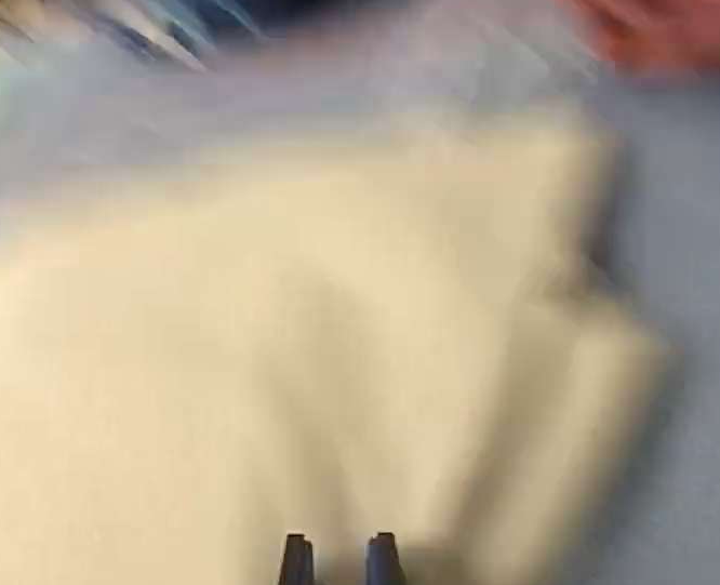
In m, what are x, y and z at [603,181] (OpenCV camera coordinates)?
(0.061, -0.029, 0.159)

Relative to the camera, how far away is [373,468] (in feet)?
0.431

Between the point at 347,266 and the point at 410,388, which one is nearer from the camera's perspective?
the point at 410,388

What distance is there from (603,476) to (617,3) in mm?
132

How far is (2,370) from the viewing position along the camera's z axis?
0.784ft

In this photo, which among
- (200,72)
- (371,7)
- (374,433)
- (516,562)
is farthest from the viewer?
(200,72)

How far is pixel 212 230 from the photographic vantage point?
22.0 cm

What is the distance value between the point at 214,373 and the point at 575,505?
0.102 meters

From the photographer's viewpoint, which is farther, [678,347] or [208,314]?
[208,314]

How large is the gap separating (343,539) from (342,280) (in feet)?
0.223

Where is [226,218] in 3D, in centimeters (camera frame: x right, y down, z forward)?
(-4.4, -2.5, 21.9)

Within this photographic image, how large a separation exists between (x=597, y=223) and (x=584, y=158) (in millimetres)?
16

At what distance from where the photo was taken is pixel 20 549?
16.9 centimetres

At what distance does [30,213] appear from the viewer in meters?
0.334

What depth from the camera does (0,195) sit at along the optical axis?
0.397 m

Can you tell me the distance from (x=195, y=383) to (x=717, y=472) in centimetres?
13.1

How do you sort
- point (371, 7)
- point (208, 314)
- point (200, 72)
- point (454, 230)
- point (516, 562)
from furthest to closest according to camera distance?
point (200, 72) → point (371, 7) → point (208, 314) → point (454, 230) → point (516, 562)

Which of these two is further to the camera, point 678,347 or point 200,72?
point 200,72

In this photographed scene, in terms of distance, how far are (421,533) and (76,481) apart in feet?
0.368

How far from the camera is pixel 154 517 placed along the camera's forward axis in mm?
152

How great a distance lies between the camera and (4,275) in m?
0.298

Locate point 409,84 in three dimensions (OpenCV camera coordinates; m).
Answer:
(0.017, -0.074, 0.228)

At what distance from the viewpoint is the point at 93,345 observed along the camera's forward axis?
21.5 cm
